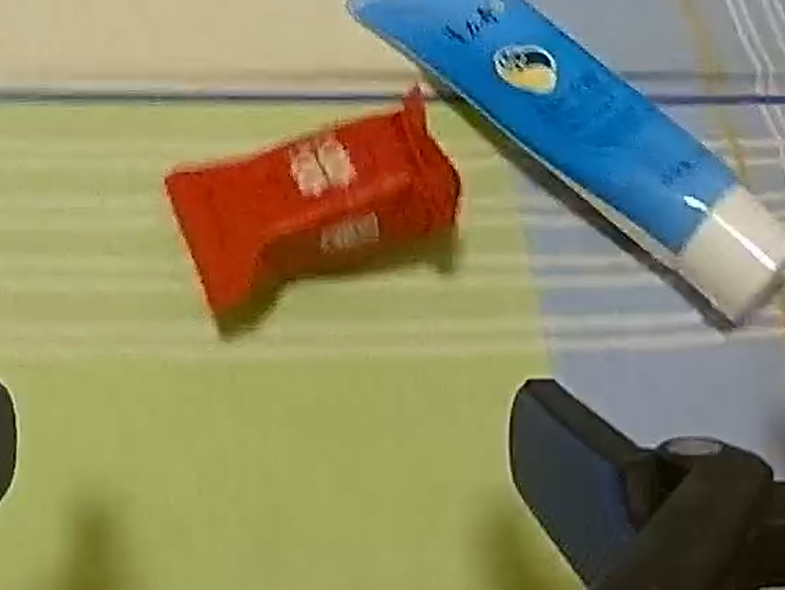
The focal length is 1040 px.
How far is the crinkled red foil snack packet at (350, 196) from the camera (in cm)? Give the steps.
Actual size ≈ 6.6 cm
Opposite edges: (190, 255), (452, 160)
Apparent size = √((452 - 190)² + (255 - 160)²) = 279 px
Distance from the camera = focal length · actual size / apparent size = 1040 · 6.6 / 279 = 24.6 cm
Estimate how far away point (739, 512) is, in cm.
8.4
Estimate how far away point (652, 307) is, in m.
0.249
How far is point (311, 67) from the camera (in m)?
0.287
